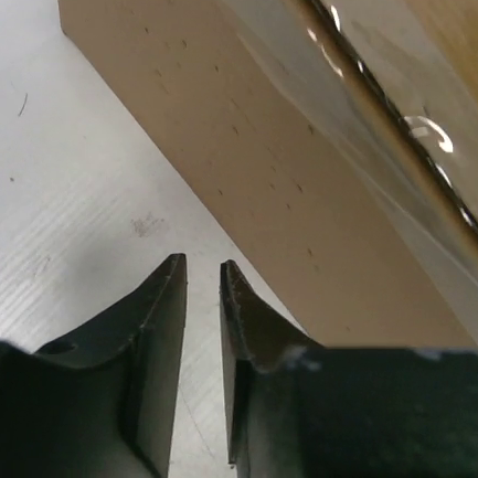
Prompt: how far sideways is the brown box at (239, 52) from the tool tip
I need it in millimeters. Answer in JSON. Positive means right.
Response: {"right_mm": 12}

Prompt: The brown box: still ahead of the fingertips after they advance 98 mm in the direction they face? Answer in JSON.
Response: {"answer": false}

